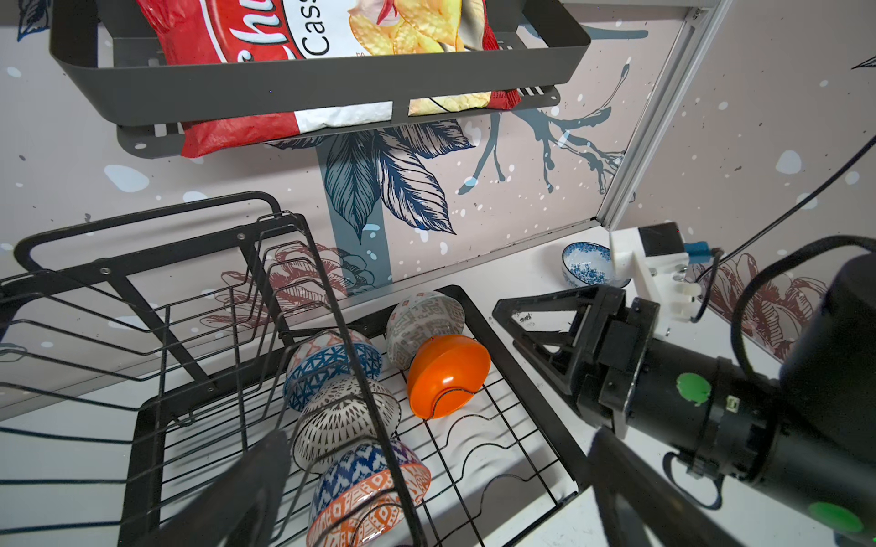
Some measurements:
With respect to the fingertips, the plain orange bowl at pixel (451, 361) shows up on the right side of the frame.
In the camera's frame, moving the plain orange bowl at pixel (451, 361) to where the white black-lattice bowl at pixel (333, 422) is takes 12 cm to the left, 4 cm down and 8 cm back.
